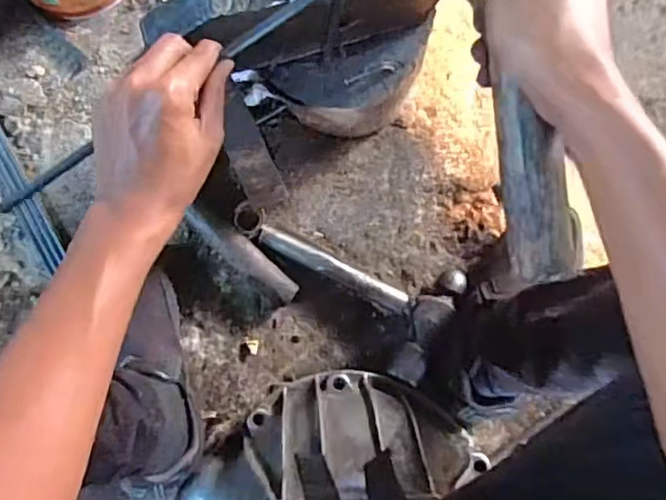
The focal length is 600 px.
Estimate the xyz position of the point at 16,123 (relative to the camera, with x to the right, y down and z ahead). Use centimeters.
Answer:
(-41.7, -16.6, 73.6)

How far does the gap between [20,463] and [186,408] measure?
1.230 feet

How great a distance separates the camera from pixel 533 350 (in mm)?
583

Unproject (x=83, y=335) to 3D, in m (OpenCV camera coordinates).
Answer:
(-0.134, 0.045, 0.316)

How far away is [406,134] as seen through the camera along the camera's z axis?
77.9cm

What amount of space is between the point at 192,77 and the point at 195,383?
1.494ft

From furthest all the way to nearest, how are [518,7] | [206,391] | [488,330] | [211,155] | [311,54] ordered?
[206,391]
[488,330]
[311,54]
[211,155]
[518,7]

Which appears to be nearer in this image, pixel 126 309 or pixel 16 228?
pixel 126 309

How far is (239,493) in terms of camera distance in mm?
631

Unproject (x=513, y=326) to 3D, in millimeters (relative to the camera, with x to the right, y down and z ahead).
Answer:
(169, 68, 611)

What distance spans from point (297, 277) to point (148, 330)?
7.41 inches

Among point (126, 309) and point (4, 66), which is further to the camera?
point (4, 66)

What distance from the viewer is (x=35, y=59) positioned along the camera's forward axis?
0.753 m

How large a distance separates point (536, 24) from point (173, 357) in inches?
19.84

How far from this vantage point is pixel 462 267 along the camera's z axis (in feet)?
2.484

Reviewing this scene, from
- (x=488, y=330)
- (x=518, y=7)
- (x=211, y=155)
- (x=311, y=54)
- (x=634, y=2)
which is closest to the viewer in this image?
(x=518, y=7)

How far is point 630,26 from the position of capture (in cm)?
82.5

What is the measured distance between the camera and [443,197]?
0.780 m

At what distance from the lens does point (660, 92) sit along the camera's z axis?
0.814 meters

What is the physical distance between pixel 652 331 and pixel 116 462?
1.447 feet

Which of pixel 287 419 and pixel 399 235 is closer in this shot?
pixel 287 419

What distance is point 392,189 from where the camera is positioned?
77.0cm

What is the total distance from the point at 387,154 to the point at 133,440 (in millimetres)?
444
